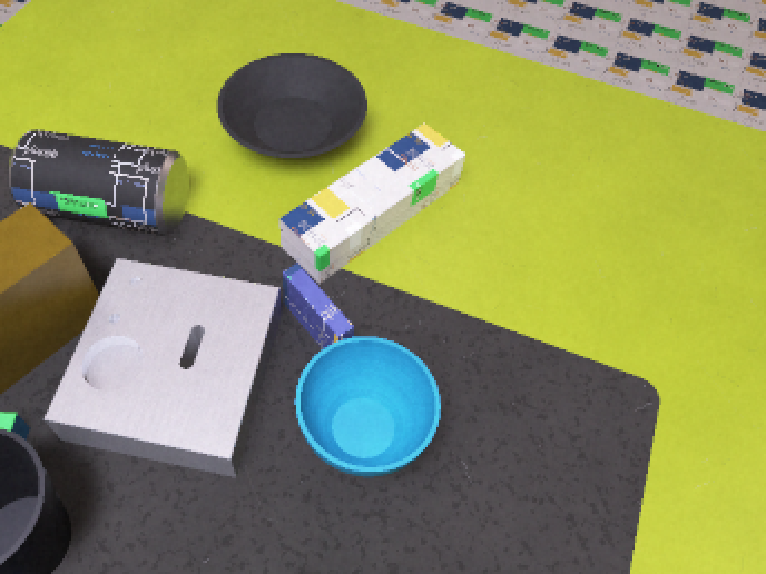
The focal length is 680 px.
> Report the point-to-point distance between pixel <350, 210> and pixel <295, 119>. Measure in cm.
approx. 14.0 cm
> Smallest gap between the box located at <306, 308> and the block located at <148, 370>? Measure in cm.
approx. 0.6 cm
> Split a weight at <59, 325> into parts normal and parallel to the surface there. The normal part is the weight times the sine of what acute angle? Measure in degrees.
approx. 0°
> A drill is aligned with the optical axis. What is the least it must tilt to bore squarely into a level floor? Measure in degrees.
approx. 33°
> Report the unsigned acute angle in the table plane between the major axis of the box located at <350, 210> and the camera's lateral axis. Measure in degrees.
approx. 44°
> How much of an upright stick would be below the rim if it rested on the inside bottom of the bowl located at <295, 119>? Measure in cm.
approx. 2.4 cm
